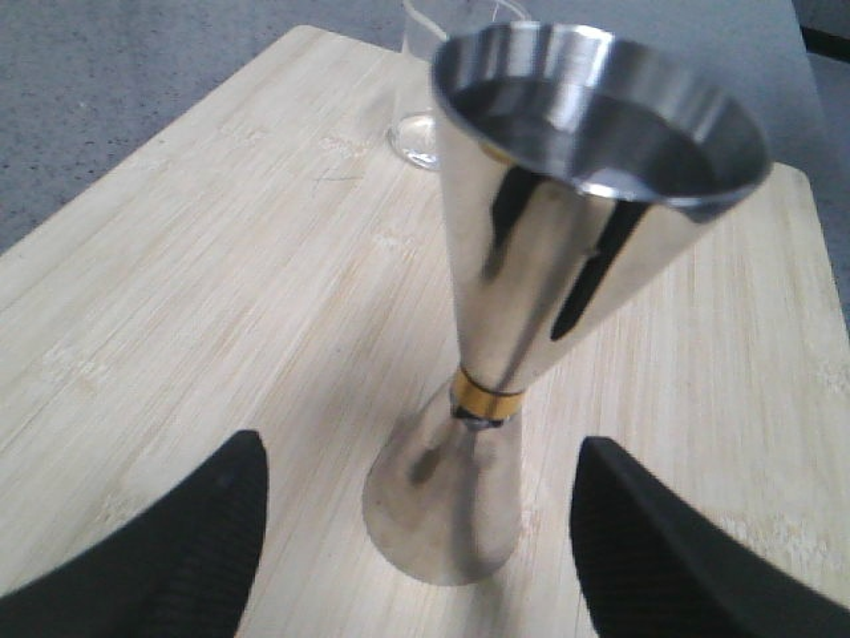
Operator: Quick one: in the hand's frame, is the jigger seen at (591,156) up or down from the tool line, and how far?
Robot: up: 2.2 in
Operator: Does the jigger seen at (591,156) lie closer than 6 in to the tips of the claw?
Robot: yes
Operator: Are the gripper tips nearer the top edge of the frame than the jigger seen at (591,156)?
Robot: no
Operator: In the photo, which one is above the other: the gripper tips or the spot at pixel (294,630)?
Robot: the gripper tips
